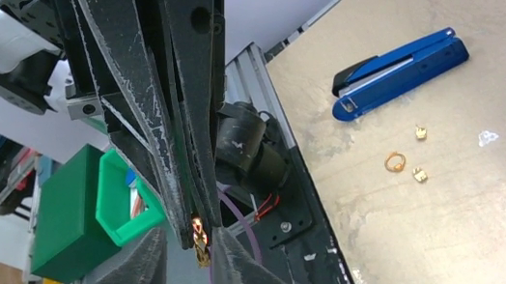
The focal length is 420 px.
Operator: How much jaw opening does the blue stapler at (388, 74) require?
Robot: 2.0 in
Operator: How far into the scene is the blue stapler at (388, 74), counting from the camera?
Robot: 19.0 in
